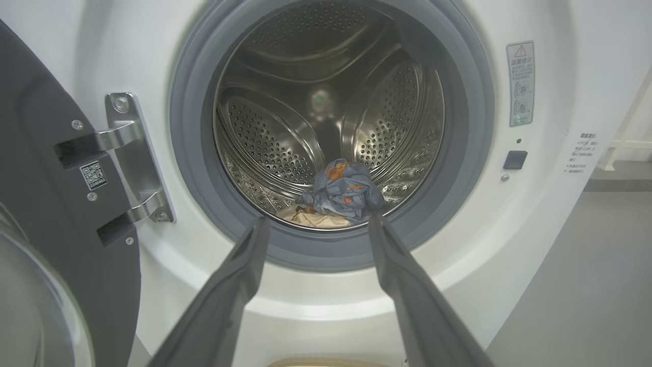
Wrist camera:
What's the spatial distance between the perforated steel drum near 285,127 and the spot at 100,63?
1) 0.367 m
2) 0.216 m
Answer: 1)
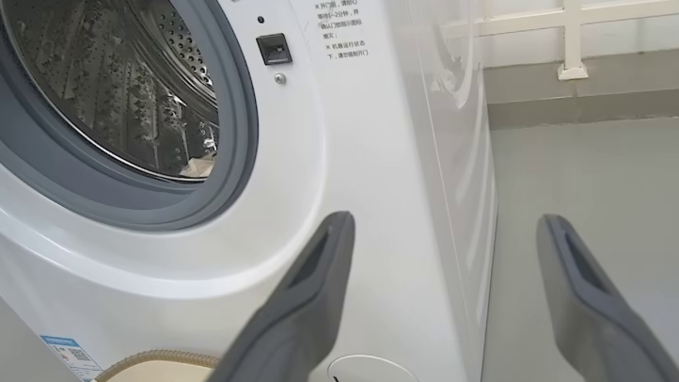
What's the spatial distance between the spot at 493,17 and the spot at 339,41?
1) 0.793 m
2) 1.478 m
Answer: 1)
